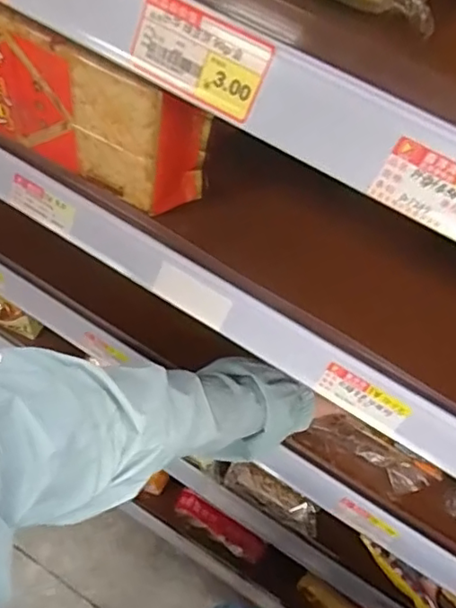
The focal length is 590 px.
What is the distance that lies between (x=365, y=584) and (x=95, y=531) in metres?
0.671

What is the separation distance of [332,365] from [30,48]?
30.1cm

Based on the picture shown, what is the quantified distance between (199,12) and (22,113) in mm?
219

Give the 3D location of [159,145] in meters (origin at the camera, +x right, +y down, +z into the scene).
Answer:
(-0.049, -0.108, 0.401)

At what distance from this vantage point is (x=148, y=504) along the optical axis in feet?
3.759

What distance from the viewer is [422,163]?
0.268m

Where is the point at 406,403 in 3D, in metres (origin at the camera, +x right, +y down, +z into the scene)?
(0.122, 0.071, 0.429)

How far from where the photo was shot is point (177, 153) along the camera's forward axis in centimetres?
41.8

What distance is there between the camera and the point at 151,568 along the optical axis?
126.9cm

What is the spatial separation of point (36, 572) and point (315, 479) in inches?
35.65

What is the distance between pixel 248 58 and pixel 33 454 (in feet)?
0.723

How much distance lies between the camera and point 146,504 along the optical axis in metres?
1.146

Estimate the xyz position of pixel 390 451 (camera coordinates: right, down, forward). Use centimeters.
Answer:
(15.7, 14.7, 60.4)

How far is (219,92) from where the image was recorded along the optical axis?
11.34 inches

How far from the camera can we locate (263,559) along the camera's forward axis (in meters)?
1.107

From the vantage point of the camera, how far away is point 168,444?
0.402 m

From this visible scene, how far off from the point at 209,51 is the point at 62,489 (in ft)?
0.832

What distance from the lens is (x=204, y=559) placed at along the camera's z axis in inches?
45.92
